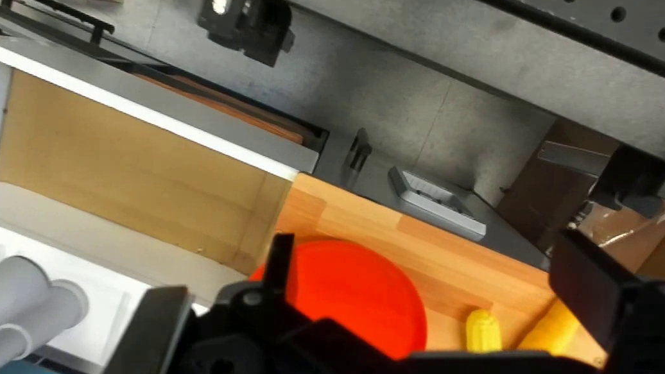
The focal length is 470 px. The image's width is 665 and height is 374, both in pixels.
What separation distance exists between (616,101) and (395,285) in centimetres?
25.8

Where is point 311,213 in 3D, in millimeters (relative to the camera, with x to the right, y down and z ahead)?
(-20, 25, 450)

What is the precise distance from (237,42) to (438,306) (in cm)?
32.3

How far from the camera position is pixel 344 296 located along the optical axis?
0.461m

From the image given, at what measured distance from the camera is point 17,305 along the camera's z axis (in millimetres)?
440

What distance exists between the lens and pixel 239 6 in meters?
0.238

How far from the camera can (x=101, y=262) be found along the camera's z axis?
0.480 m

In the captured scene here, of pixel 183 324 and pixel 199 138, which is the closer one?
pixel 183 324

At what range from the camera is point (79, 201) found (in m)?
0.560

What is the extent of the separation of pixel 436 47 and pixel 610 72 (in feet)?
0.317

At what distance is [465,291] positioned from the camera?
455 mm

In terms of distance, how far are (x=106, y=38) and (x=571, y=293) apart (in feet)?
3.535

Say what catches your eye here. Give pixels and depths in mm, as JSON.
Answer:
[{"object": "plushie", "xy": [550, 331], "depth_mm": 437}, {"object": "plate", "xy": [355, 292], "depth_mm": 459}]

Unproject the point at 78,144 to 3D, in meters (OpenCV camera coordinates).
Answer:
(-0.288, -0.048, 0.546)

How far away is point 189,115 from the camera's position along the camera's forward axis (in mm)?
542

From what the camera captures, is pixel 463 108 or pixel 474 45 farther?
pixel 463 108

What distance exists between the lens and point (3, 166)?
0.557 metres

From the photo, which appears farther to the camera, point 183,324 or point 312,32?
point 312,32
